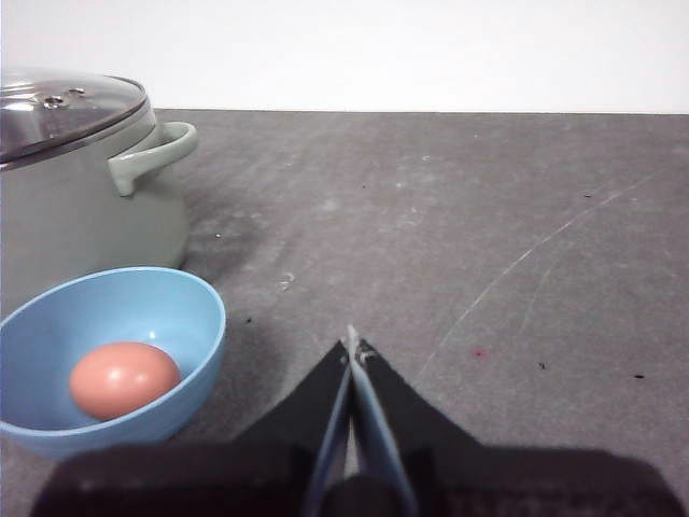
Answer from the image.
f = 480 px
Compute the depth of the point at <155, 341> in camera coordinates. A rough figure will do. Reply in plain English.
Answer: About 0.30 m.
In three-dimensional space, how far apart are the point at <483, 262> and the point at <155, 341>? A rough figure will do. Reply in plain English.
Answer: Estimated: 0.25 m.
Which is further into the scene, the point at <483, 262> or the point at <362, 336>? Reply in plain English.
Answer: The farther one is the point at <483, 262>.
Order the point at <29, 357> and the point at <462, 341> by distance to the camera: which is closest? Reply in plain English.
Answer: The point at <29, 357>, I think.
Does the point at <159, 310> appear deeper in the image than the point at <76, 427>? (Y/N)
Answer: Y
